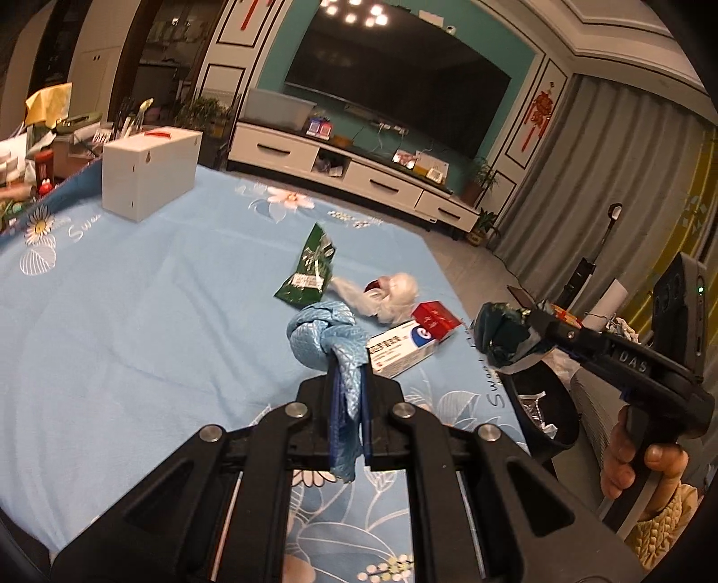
camera depth of point 493,109	69 inches
camera depth of the blue rag at 326,334	5 inches
camera depth of point 543,387	18 inches
camera depth of point 529,221	88 inches
camera depth of point 479,264	84 inches
